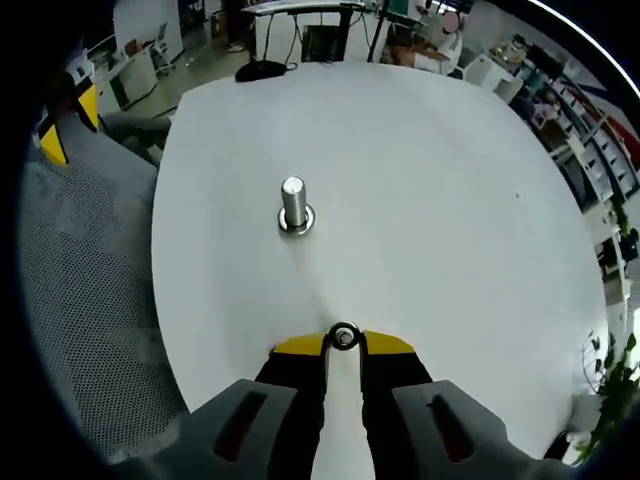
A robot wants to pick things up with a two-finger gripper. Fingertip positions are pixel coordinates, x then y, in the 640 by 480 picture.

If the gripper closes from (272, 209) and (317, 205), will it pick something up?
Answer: Yes

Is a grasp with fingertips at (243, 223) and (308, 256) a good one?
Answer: No

